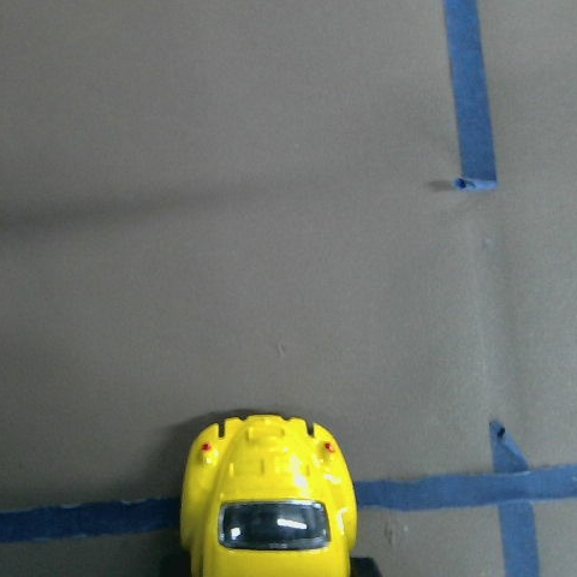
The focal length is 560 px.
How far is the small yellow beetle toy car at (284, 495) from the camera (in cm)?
14.7
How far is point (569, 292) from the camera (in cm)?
16.7
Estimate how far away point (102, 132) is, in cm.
17.2
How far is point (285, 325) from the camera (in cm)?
16.8
